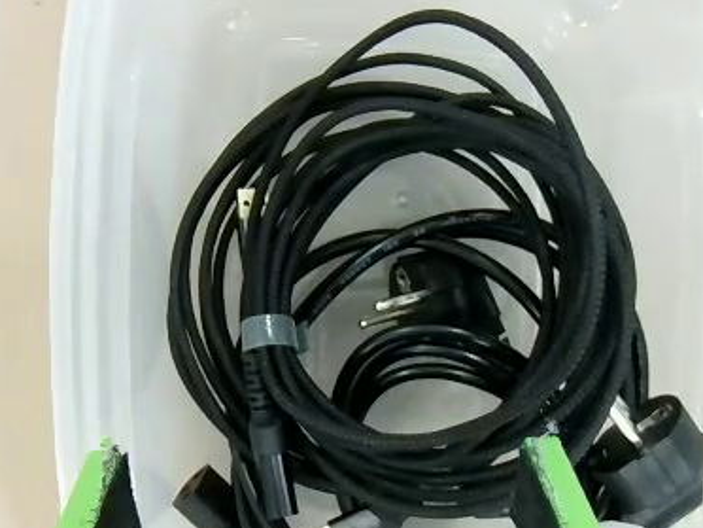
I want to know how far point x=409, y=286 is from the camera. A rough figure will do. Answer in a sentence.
From the lens, point x=409, y=286 is about 245 millimeters away.
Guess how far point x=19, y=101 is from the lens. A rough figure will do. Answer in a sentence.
Point x=19, y=101 sits 263 millimeters from the camera.
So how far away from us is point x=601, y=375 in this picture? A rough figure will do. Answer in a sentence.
The depth of point x=601, y=375 is 198 millimeters.
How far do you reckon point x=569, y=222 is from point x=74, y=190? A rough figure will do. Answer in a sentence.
Point x=569, y=222 and point x=74, y=190 sit about 148 millimeters from each other.
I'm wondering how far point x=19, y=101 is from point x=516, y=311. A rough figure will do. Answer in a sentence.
Measured in 3D, the distance from point x=516, y=311 to point x=19, y=101 is 225 millimeters.
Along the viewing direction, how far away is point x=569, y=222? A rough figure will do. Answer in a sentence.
The distance between the camera and point x=569, y=222 comes out to 212 millimeters.
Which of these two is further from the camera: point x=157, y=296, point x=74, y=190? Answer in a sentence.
Between point x=157, y=296 and point x=74, y=190, the more distant from the lens is point x=157, y=296.
